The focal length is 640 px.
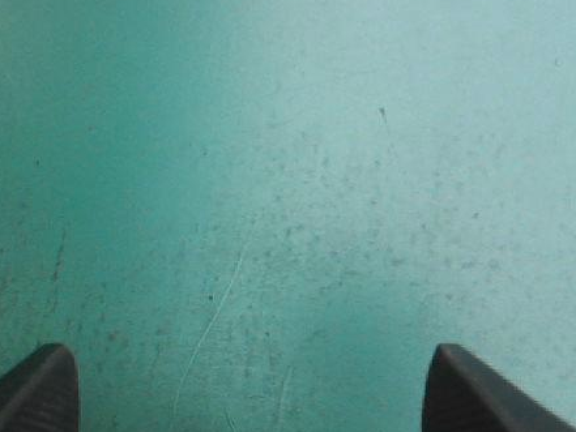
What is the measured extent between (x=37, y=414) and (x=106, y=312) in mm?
212

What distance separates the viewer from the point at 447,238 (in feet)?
0.951

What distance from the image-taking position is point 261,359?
0.293 metres

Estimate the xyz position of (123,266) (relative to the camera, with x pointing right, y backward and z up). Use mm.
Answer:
(-79, -306, -25)

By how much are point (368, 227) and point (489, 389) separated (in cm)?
19.4

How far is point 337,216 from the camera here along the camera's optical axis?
29.7 cm

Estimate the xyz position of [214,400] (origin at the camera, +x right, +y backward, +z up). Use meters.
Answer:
(-0.033, -0.293, -0.084)

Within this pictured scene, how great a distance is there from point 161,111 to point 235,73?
41 mm

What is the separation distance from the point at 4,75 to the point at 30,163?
50 mm

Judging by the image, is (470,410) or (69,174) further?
(69,174)

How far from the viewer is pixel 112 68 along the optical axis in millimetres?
319

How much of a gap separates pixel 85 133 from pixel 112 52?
43 millimetres

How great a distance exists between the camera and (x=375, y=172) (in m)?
0.297

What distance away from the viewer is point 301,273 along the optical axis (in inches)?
11.64

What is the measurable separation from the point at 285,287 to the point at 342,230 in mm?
37

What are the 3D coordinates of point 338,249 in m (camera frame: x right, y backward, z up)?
(0.023, -0.295, -0.015)

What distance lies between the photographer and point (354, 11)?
30.8 cm

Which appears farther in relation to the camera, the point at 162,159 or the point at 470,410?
the point at 162,159

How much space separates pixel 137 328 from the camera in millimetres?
301

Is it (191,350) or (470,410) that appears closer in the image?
(470,410)

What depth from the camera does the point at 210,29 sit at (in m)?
0.315
